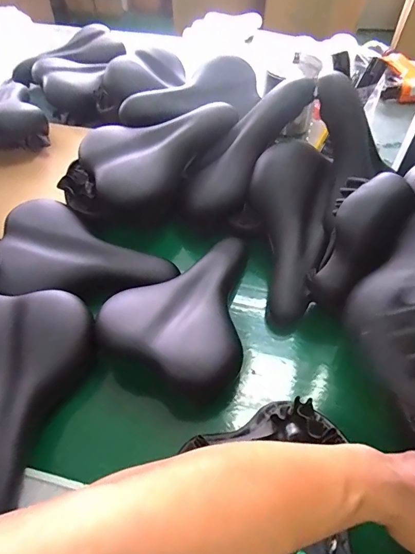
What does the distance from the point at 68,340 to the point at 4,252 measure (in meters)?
0.141

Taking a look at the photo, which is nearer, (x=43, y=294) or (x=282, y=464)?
(x=282, y=464)

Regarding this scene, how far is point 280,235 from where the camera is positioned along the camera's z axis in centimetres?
52.1

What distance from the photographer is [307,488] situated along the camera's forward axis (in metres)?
0.226

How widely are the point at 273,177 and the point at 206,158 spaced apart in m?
0.133

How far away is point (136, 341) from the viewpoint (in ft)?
1.314

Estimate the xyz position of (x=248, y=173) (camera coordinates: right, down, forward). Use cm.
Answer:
(5.8, -14.7, 53.7)

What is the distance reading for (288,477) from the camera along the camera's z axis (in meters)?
0.221

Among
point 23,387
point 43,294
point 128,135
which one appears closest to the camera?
point 23,387

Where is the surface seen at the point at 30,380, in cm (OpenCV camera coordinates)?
(-18.6, 10.8, 39.7)

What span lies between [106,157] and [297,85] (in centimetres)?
28.9

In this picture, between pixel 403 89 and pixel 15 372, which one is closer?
pixel 15 372

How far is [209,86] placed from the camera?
66.2 centimetres

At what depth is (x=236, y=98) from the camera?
0.670m

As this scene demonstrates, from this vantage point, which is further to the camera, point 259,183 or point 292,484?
point 259,183

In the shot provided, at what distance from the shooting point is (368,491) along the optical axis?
0.247 meters

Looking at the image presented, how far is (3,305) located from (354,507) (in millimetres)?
389

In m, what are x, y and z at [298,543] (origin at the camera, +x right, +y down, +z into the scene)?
(0.053, 0.155, 0.220)

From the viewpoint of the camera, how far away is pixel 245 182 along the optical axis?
21.22 inches

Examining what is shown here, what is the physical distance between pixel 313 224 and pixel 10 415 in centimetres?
42.3

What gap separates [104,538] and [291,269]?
39.6cm

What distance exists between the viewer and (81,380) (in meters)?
0.446

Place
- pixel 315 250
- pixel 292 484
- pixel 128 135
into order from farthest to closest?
pixel 128 135
pixel 315 250
pixel 292 484
